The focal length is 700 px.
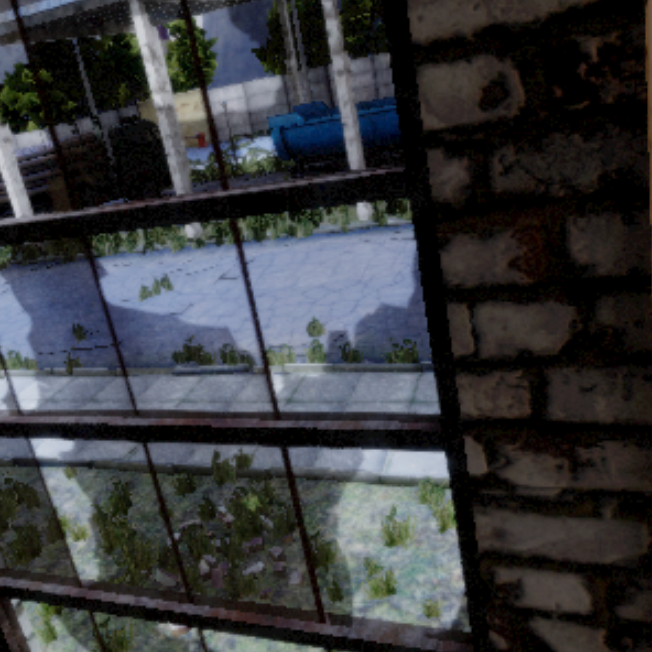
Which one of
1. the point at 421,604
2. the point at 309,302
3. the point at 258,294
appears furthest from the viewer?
the point at 258,294

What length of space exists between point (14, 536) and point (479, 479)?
27.6 ft

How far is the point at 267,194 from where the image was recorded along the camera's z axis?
245cm

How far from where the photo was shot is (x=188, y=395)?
12335mm

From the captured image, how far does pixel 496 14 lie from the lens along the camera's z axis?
2004 mm

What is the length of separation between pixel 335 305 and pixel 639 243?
1310cm

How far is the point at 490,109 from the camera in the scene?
211 centimetres

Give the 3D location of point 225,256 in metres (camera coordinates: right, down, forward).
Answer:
(-3.05, -2.09, 20.54)

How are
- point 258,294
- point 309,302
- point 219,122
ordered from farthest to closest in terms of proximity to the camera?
point 219,122
point 258,294
point 309,302

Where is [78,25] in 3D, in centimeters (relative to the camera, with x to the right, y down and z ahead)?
(-1064, -1286, 2853)

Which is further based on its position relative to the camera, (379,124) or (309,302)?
(379,124)

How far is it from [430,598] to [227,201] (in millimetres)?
5516

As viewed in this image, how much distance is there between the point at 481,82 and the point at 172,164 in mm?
21634

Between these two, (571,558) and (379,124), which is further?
(379,124)

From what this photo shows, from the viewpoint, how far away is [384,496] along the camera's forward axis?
885cm

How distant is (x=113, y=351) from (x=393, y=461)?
784cm

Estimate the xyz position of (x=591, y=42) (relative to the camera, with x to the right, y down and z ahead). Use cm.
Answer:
(71, -77, 198)

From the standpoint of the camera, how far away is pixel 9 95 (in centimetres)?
4623

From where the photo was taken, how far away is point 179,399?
12228 mm

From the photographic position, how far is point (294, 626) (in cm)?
332

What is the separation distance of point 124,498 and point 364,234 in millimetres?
12023

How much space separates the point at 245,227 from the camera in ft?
76.7

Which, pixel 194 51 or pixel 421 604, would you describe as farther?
pixel 194 51
